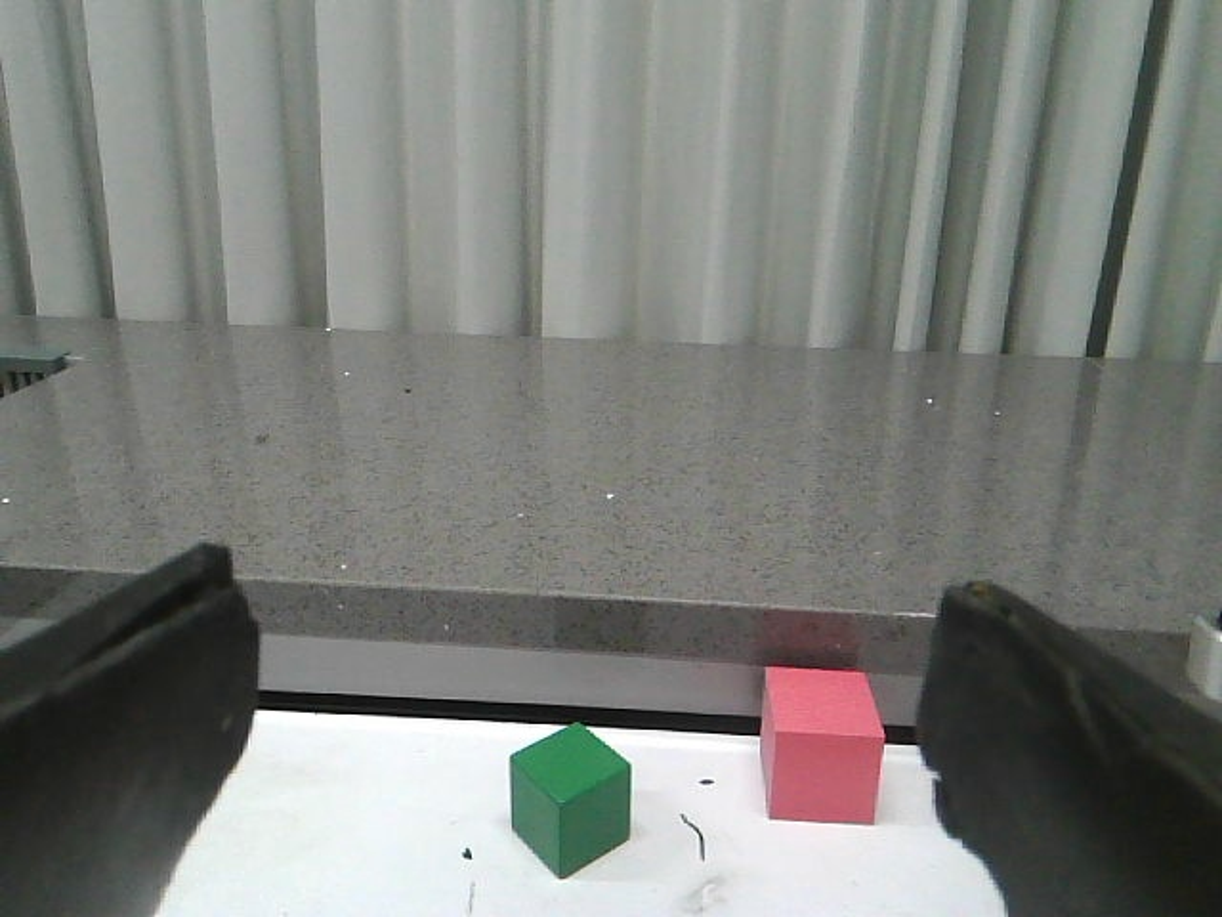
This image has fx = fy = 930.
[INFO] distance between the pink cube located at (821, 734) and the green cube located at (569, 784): 14.0 centimetres
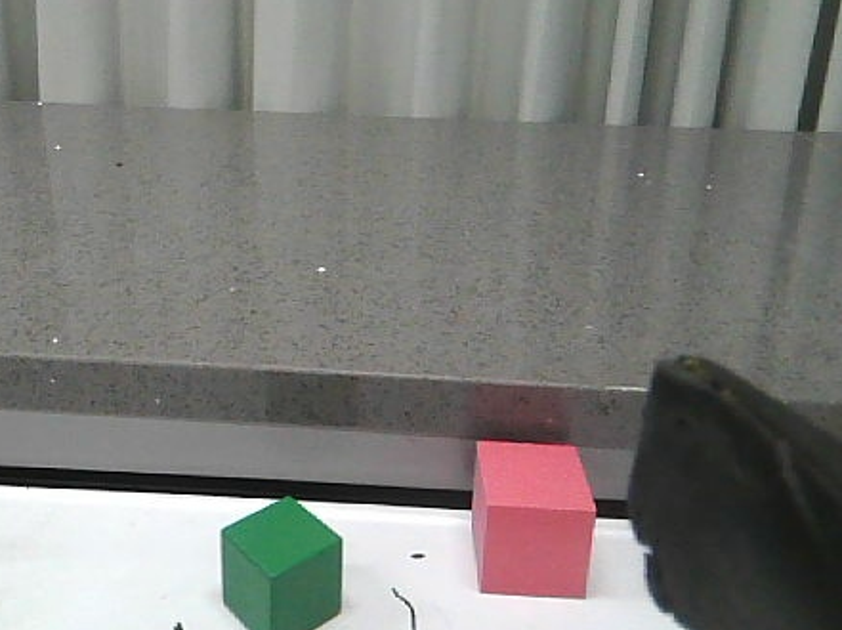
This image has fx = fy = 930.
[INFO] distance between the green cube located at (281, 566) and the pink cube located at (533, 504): 14.2 centimetres
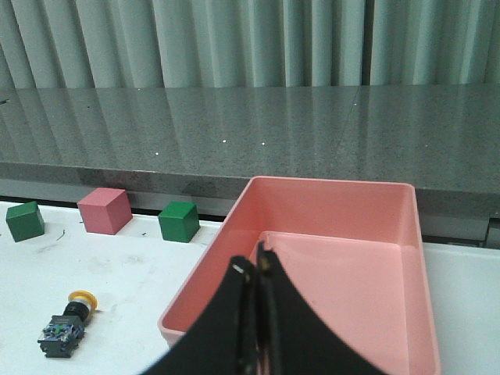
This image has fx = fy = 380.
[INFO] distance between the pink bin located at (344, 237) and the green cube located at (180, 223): 26.5 centimetres
